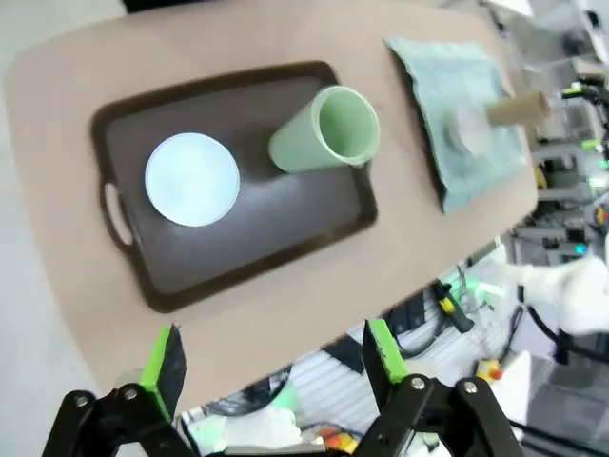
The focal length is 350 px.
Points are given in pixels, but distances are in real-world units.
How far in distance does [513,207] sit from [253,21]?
0.781 metres

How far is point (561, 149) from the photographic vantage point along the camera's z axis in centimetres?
172.9

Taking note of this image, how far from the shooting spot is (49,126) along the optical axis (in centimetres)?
36.9

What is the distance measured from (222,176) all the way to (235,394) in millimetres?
429

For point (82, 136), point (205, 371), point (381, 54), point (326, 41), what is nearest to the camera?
point (82, 136)

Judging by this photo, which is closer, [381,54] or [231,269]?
[231,269]

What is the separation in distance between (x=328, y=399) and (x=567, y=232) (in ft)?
6.803

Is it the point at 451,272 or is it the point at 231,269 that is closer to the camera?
the point at 231,269

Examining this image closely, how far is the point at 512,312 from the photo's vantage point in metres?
0.888

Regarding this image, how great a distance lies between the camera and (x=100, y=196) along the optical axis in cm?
39.5

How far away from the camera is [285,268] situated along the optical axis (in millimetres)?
524

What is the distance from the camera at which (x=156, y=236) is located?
439mm

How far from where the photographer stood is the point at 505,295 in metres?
0.862

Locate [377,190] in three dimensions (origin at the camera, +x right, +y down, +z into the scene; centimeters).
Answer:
(14.2, -7.9, 59.9)

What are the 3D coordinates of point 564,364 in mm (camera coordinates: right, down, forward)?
(1819, 873, 1728)

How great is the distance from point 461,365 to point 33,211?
1128 millimetres

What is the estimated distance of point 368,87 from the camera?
59.1 cm

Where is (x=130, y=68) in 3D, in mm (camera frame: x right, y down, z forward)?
(-238, -240, 415)

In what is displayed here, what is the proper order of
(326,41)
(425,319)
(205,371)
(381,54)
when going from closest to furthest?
1. (205,371)
2. (326,41)
3. (381,54)
4. (425,319)

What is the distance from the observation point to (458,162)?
2.232 feet

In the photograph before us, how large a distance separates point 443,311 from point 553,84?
368.3 cm

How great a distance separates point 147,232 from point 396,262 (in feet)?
1.412

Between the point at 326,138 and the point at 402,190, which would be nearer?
the point at 326,138
